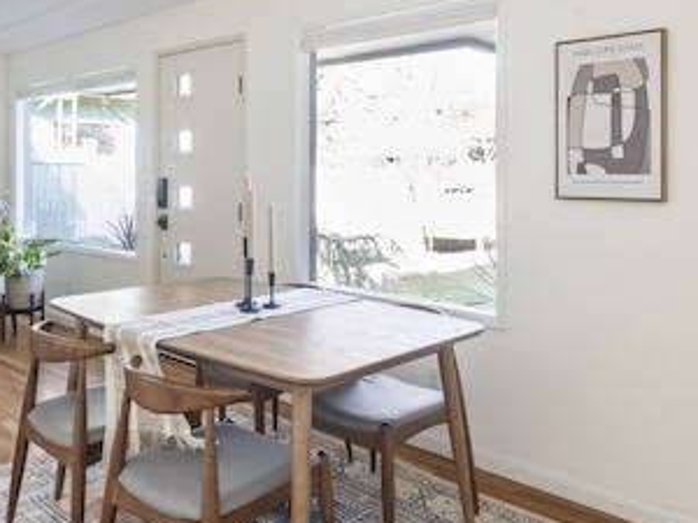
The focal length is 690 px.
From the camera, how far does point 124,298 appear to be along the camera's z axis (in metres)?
2.88

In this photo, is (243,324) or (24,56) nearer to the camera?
(243,324)

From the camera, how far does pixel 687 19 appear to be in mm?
2317

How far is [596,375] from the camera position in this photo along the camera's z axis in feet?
8.74

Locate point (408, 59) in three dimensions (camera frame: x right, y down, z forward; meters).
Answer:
(0.31, -1.06, 3.53)

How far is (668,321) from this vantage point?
2.45 m

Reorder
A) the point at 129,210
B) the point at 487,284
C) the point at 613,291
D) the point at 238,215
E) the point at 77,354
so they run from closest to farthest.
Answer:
1. the point at 77,354
2. the point at 613,291
3. the point at 487,284
4. the point at 238,215
5. the point at 129,210

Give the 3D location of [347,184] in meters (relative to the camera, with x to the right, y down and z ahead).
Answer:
(0.00, -0.44, 3.89)

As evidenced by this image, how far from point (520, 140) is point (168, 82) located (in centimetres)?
283

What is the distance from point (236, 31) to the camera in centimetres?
411

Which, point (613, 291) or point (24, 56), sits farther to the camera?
point (24, 56)

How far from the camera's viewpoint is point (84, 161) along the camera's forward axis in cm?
602

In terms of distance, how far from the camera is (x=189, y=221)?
4.69m

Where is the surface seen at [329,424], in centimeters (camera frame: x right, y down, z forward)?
(-6, 55, 239)

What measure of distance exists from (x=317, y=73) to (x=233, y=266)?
4.36 ft

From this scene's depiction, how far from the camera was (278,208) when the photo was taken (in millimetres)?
3916

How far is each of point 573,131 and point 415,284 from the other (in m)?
1.25

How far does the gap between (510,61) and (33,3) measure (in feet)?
11.6

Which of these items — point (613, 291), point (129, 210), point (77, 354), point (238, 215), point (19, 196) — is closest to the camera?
point (77, 354)

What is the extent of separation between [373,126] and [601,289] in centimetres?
168

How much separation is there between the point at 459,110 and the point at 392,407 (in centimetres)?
162

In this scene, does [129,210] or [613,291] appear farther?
[129,210]

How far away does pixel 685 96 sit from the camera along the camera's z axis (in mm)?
2350
